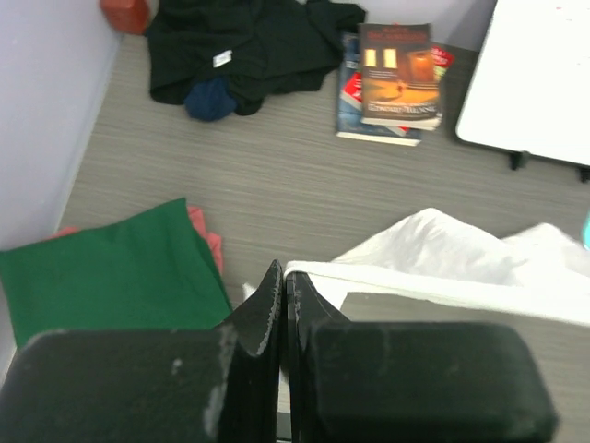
Q1. Depth to the white cloth near (433,257), please.
Options: 56.4 cm | 234.2 cm | 114.9 cm | 27.7 cm
A1. 56.4 cm

Q2. What would you say the width of the blue cloth near (209,101) is?
Options: 12.3 cm | 7.1 cm
A2. 7.1 cm

Q3. Now find how far the white cloth near (433,257) is from the blue cloth near (209,101).
Options: 6.5 cm | 12.2 cm | 42.8 cm | 22.8 cm
A3. 42.8 cm

